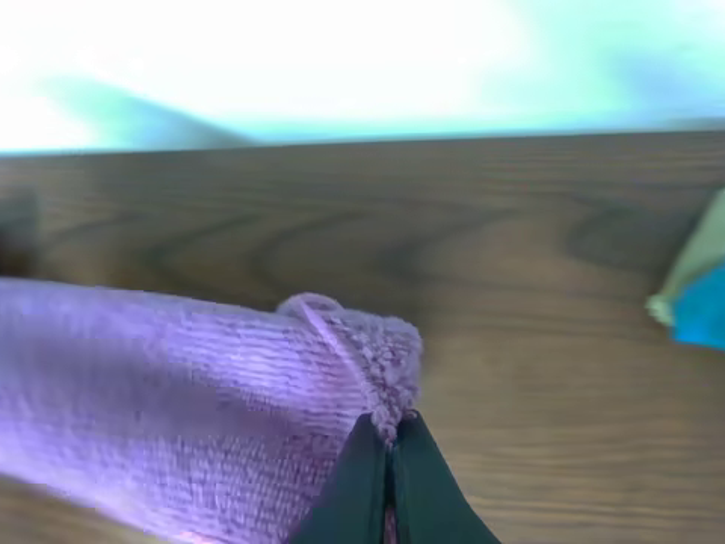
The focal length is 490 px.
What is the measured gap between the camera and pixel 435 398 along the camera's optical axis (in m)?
0.326

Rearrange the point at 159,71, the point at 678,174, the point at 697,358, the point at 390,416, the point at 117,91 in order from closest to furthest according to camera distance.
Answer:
the point at 390,416 → the point at 697,358 → the point at 678,174 → the point at 159,71 → the point at 117,91

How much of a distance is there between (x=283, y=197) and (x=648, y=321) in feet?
0.937

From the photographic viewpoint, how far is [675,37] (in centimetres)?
30.2

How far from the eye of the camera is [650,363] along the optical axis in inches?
12.09

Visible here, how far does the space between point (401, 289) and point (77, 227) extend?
11.55 inches

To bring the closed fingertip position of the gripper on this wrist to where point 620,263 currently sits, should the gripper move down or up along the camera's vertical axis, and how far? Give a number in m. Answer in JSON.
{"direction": "up", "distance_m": 0.040}

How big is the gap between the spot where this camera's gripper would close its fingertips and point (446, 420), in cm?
24.0

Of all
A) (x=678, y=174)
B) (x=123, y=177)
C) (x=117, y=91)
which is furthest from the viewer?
(x=123, y=177)

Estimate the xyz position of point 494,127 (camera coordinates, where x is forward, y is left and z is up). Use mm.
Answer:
(386, -106, 115)

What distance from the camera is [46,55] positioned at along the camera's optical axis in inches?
15.33

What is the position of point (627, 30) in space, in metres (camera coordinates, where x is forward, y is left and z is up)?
(0.303, -0.169, 0.154)

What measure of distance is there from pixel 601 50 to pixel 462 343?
0.218 metres

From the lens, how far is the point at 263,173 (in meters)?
0.419

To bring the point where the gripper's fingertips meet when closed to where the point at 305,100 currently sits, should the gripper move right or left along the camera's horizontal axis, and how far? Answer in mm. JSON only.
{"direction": "left", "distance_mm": 48}

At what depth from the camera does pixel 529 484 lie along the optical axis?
29.8 cm

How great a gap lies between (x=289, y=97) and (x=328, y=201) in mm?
89

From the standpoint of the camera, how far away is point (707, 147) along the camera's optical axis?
349 millimetres

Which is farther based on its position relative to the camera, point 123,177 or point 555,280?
point 123,177

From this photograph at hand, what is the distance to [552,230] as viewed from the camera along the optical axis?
351 mm

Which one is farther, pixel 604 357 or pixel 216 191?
pixel 216 191

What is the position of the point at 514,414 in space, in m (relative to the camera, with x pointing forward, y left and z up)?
(0.313, -0.099, -0.092)

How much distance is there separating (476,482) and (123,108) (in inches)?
16.29

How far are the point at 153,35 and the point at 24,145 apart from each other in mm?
226

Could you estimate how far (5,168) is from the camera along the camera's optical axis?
47.9cm

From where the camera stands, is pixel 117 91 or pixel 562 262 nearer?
pixel 562 262

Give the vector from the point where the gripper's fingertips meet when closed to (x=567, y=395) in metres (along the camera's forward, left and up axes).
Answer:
(0.216, -0.129, -0.045)
